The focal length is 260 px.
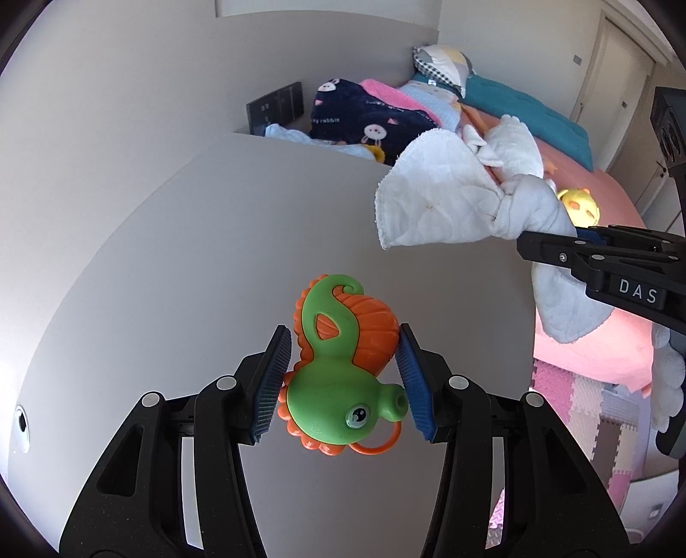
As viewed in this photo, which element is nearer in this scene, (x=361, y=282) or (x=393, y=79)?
(x=361, y=282)

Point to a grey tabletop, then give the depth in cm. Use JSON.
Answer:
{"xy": [193, 266], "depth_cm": 22.5}

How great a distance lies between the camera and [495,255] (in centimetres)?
25.0

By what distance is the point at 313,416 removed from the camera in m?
0.084

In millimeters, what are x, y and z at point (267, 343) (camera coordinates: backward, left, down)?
(-189, 58, 53)

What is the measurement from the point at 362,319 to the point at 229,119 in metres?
0.429

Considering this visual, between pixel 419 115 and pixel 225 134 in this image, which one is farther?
pixel 419 115

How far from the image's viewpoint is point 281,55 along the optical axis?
1.225 feet

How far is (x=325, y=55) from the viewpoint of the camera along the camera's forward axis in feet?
1.615

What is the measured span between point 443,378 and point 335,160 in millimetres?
317

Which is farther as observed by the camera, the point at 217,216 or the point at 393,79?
the point at 393,79

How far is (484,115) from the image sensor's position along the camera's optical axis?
3.922ft

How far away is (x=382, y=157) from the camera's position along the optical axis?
1.460 feet

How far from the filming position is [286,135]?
1.500ft

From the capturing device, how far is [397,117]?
0.452m

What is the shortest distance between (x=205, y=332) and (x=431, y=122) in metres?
0.537

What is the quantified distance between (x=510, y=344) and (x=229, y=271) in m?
0.261

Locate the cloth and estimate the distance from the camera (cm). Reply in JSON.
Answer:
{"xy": [462, 193], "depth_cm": 13.9}

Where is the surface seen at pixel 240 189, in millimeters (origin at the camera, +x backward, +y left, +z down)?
(-291, 125, -101)
